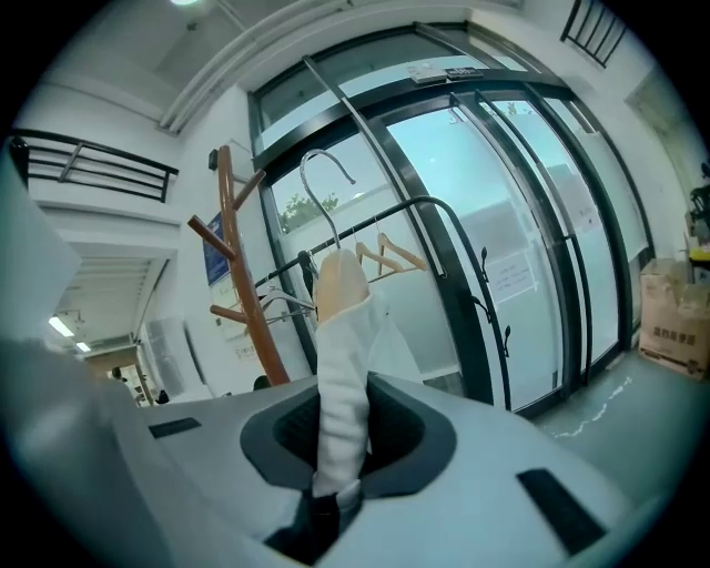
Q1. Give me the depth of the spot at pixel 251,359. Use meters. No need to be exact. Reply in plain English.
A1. Its depth is about 0.95 m.

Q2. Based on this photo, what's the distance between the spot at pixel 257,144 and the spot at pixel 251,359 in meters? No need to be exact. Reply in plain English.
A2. That's roughly 1.89 m.

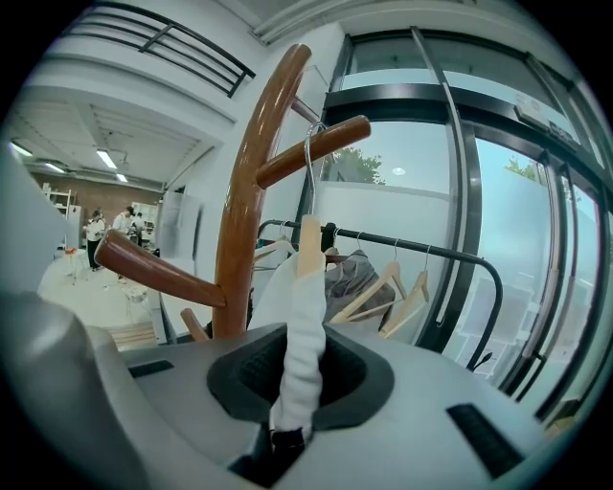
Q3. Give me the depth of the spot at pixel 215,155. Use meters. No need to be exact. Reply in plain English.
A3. Its depth is about 1.37 m.

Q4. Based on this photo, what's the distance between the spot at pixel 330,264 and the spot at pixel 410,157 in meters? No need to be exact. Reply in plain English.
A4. That's roughly 0.89 m.

